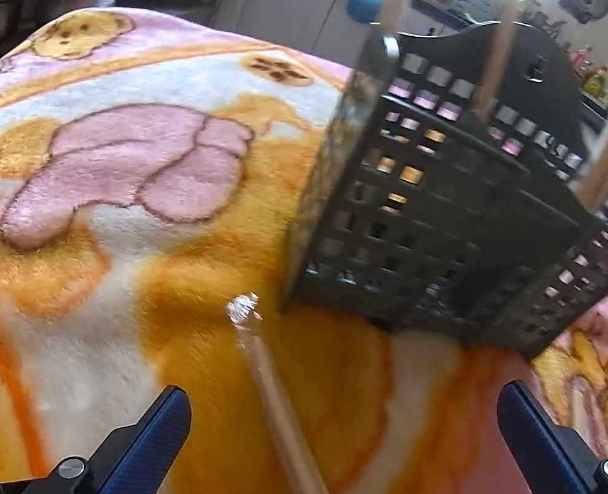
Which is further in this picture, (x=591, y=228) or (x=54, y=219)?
(x=54, y=219)

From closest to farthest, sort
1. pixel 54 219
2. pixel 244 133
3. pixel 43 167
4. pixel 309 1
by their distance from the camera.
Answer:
pixel 54 219
pixel 43 167
pixel 244 133
pixel 309 1

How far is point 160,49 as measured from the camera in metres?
0.356

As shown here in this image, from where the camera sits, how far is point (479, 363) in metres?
0.190

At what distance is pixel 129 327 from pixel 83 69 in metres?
0.281

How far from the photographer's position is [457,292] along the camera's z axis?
0.174 meters

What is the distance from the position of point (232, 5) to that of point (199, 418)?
61.30 inches

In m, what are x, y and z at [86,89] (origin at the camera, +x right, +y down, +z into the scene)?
(-0.181, -0.135, 0.257)

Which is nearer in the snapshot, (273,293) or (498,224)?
(498,224)

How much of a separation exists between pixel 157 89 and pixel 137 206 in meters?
0.156

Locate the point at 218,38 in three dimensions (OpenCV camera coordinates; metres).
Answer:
(-0.117, -0.277, 0.439)

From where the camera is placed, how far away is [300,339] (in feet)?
0.538

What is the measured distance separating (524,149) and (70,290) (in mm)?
238

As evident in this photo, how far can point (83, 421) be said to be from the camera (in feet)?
0.349

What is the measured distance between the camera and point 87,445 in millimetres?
101

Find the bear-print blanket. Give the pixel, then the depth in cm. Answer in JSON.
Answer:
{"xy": [106, 241], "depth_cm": 16.3}

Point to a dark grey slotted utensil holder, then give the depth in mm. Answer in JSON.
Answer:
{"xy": [437, 205], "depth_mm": 135}

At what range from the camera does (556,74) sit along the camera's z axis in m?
0.154

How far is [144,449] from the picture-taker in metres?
0.078
